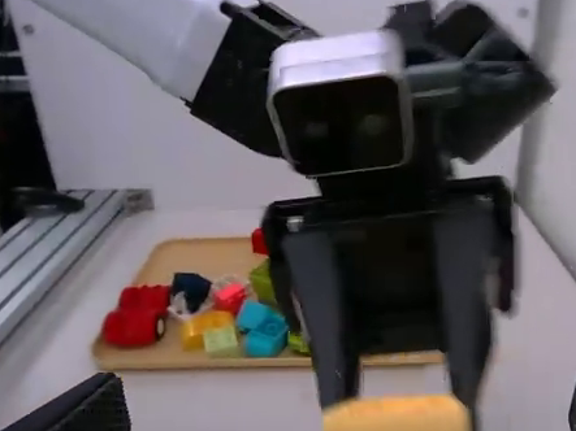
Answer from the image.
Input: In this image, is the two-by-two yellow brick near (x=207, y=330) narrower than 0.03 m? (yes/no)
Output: No.
